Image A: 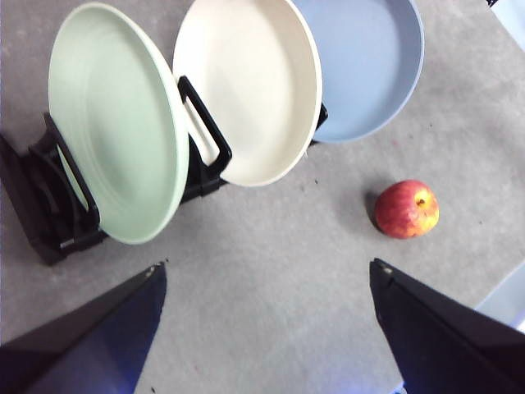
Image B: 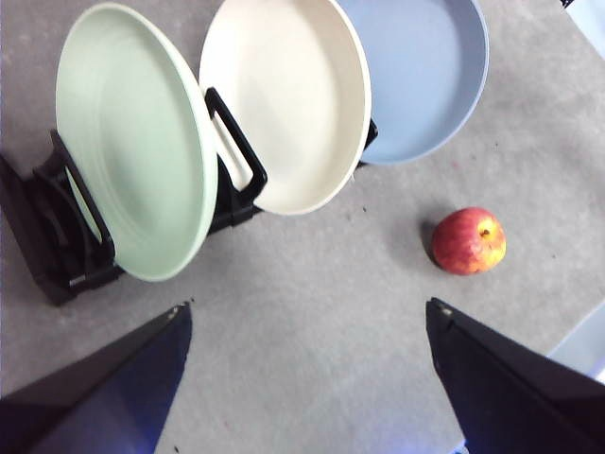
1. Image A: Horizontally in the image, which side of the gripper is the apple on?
right
